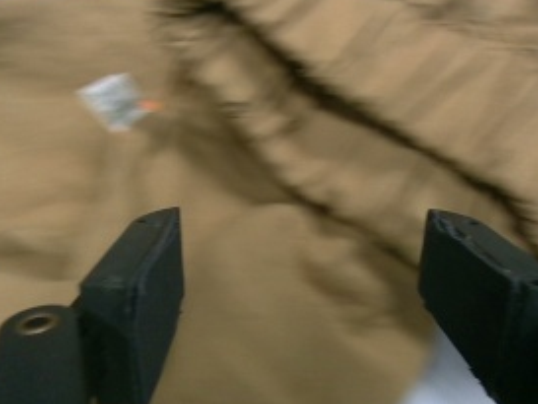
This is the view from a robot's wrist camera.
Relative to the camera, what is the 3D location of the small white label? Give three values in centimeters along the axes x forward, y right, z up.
(17.8, -6.3, 4.7)

